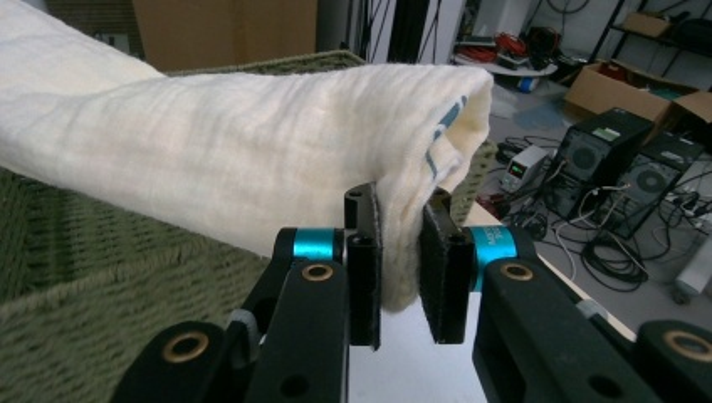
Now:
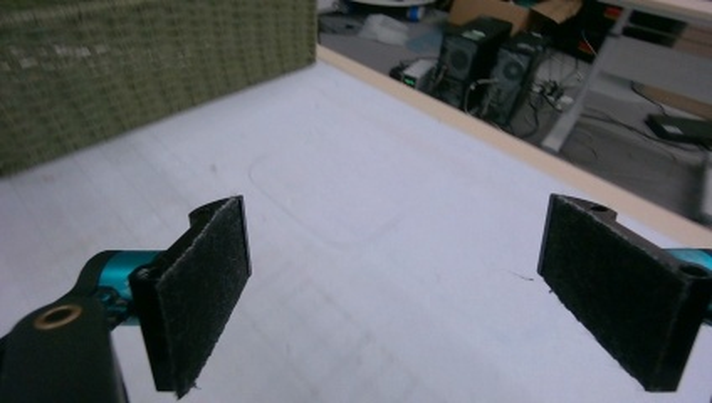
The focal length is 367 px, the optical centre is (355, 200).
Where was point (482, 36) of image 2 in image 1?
[617, 135]
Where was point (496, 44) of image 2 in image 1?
[631, 146]
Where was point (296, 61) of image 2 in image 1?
hidden
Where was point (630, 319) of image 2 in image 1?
on the gripper
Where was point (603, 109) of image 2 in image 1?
out of view
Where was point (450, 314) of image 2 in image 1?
out of view
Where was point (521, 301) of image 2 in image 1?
out of view
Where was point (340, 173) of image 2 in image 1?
out of view
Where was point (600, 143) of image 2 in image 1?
out of view
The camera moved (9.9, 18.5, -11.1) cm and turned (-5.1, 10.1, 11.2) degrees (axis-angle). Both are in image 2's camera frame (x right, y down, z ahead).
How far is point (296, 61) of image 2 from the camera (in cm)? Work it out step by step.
Same point in image 1: hidden, so can't triangulate
Estimated depth ≈ 49.0 cm
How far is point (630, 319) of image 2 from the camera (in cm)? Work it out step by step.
Same point in image 1: it moves with the camera, so can't triangulate
Estimated depth ≈ 7.0 cm
